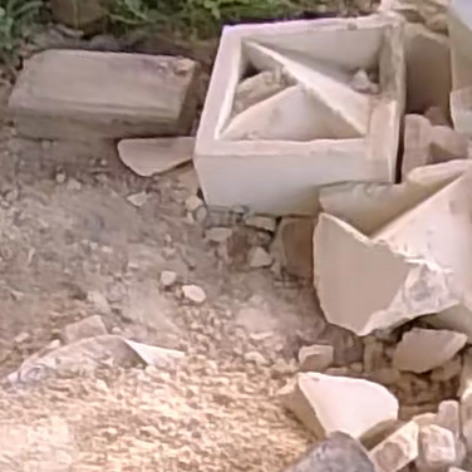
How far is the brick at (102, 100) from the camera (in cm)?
102.4
